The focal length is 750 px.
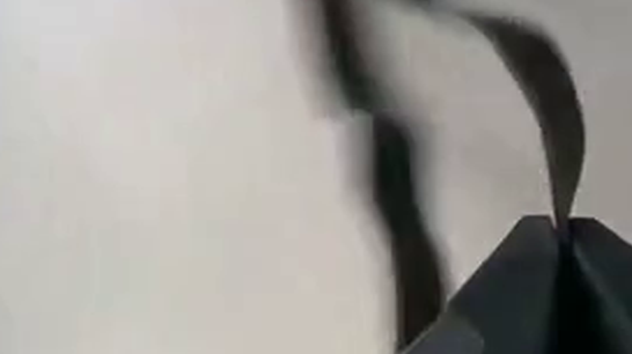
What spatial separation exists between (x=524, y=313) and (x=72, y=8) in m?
0.232

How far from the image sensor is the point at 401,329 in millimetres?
189

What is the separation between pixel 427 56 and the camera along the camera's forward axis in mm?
190

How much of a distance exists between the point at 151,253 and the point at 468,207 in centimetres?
10.4

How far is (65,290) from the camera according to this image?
26.0 cm

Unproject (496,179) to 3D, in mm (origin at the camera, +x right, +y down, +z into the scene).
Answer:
(43, 1, 176)

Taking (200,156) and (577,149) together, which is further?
(200,156)

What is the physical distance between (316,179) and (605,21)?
0.087 metres

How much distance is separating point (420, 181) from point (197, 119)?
0.253 feet

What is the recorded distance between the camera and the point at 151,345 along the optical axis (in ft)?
0.776

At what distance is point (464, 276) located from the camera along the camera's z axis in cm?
18.0

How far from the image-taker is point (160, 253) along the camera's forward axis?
0.238 meters

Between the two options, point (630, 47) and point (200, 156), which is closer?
point (630, 47)

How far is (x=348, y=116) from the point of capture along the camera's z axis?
20.3 centimetres

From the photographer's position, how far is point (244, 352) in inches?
8.53

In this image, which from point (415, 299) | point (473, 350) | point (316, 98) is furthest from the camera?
point (316, 98)

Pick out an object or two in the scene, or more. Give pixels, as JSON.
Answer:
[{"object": "black rubber band", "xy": [540, 98]}]

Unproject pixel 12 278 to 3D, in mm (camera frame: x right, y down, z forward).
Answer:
(-96, 32, 275)
